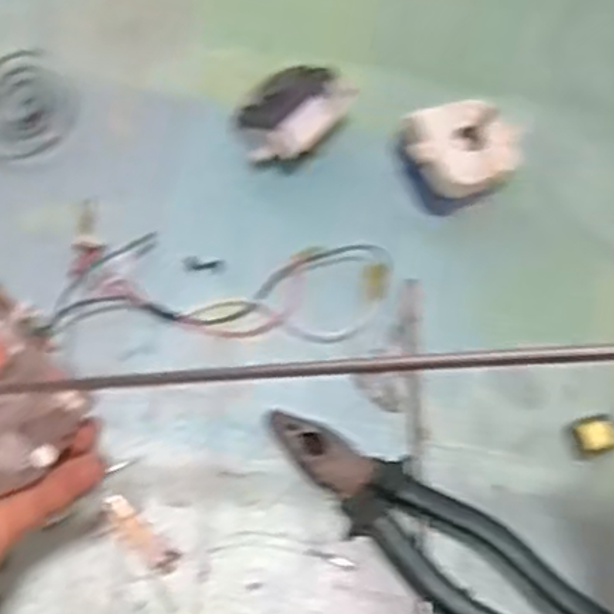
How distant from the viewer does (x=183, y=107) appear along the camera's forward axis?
581mm

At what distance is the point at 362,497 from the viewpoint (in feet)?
1.607

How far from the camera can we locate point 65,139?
560 millimetres

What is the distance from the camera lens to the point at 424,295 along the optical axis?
1.818ft

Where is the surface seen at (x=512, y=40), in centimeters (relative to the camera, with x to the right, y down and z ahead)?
(13.8, -18.2, 62.9)

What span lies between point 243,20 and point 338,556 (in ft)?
1.173

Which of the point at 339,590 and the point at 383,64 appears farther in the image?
the point at 383,64

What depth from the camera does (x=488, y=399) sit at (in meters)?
0.535

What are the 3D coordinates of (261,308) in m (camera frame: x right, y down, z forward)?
(-0.028, 0.001, 0.538)

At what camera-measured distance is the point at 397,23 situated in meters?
0.623

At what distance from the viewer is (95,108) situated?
57.1cm

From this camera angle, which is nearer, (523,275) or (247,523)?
(247,523)

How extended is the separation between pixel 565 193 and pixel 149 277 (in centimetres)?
27.0

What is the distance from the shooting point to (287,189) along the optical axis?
0.566 m

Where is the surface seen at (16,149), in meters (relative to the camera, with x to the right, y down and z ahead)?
(-0.184, -0.100, 0.552)

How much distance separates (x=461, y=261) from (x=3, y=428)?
1.037 feet

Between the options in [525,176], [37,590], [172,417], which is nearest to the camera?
[37,590]

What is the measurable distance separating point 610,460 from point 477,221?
160 millimetres

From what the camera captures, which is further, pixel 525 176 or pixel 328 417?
pixel 525 176

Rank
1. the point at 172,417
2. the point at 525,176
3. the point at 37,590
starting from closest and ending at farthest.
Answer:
the point at 37,590 → the point at 172,417 → the point at 525,176

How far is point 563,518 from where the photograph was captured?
523mm

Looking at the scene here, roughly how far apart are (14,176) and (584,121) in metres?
0.375

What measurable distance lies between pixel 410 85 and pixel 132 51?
0.615ft
